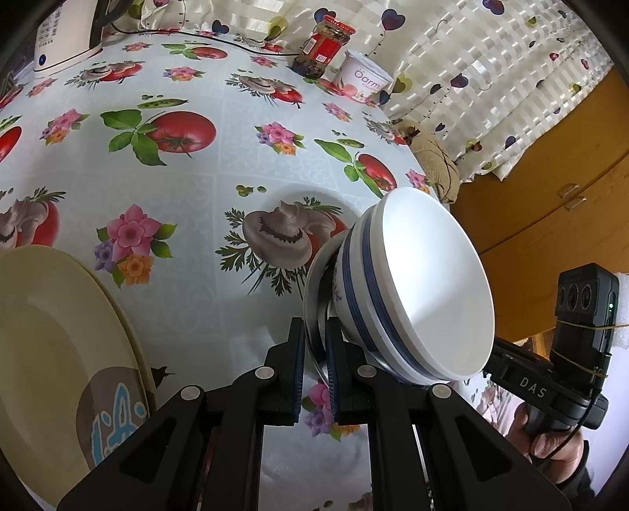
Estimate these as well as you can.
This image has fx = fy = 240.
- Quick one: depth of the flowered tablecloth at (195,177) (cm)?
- 16 cm.
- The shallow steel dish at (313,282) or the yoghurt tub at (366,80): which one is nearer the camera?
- The shallow steel dish.
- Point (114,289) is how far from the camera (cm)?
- 11 cm.
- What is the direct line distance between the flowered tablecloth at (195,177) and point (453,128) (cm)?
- 94 cm.
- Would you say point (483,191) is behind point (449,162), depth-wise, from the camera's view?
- Yep.
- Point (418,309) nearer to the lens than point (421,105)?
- Yep.
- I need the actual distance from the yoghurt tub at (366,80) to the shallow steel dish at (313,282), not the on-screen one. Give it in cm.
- 44 cm.
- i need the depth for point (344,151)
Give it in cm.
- 28 cm.
